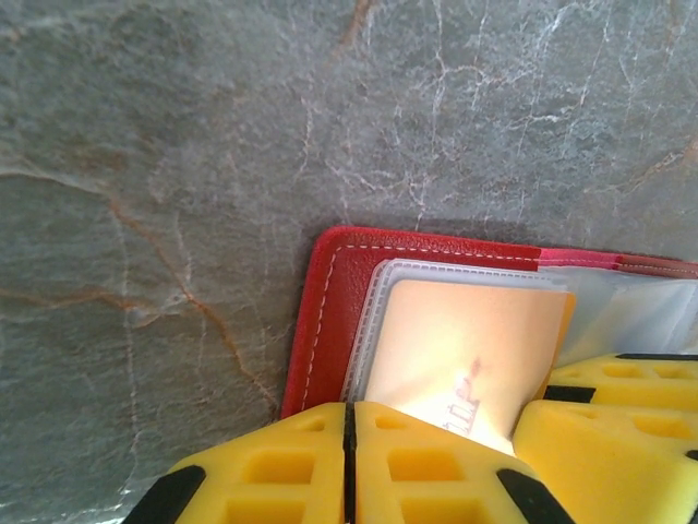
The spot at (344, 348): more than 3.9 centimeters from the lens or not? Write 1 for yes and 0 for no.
1
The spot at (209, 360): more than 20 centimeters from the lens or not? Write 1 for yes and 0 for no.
0
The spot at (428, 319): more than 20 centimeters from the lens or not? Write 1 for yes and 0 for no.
0
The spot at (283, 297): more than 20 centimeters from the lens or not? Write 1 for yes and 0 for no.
0
